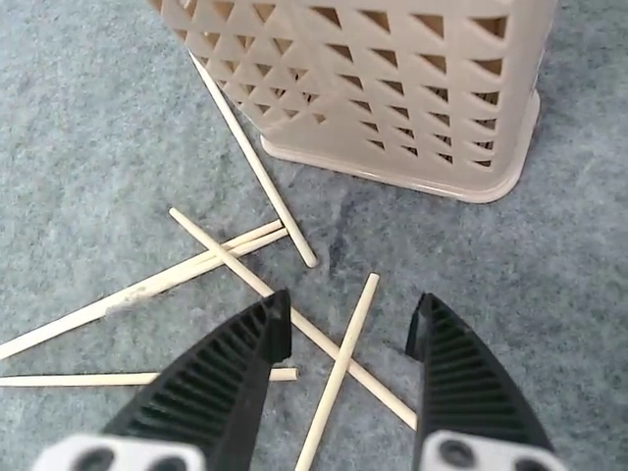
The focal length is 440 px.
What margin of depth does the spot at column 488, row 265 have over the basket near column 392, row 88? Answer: ~44 mm
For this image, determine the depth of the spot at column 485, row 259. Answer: ~201 mm
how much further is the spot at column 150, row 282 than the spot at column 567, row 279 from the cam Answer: ~76 mm
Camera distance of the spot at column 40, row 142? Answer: ~347 mm
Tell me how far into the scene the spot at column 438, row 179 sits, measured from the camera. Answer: ~213 mm
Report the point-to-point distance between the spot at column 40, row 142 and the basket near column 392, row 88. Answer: ~306 mm
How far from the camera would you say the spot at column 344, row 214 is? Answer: ~231 mm
